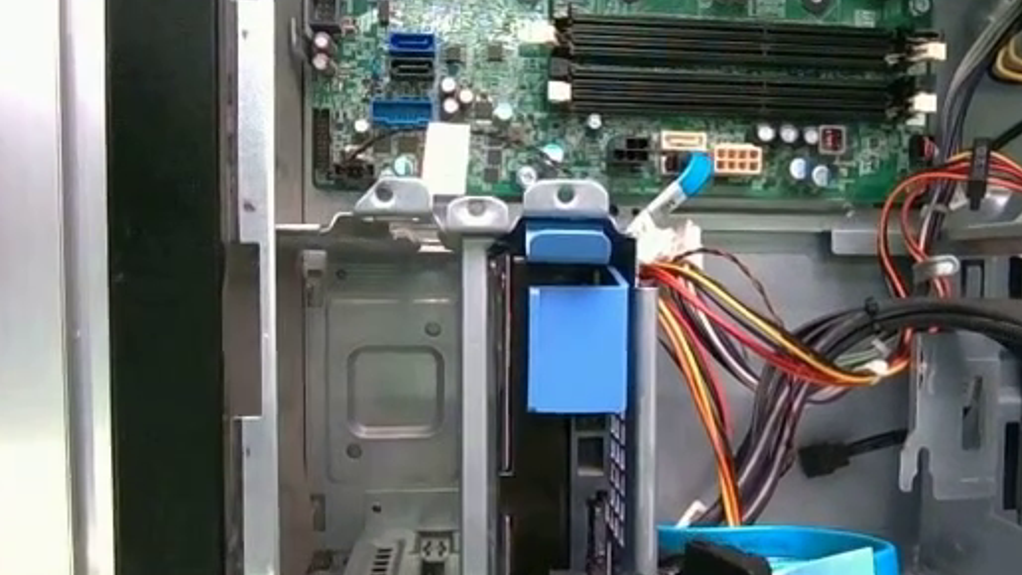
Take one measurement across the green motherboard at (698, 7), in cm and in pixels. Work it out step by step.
True size ≈ 24.6 cm
Edges: (308, 7), (931, 7)
Apparent size = 931 - 308 = 623 px
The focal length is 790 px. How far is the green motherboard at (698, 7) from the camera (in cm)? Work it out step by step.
Distance = focal length * true size / apparent size = 790 * 24.6 / 623 = 31.2 cm
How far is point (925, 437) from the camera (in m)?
0.28
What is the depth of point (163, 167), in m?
0.14
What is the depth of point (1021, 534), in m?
0.27
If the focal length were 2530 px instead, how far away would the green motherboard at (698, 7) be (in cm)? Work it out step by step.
Distance = focal length * true size / apparent size = 2530 * 24.6 / 623 = 99.9 cm
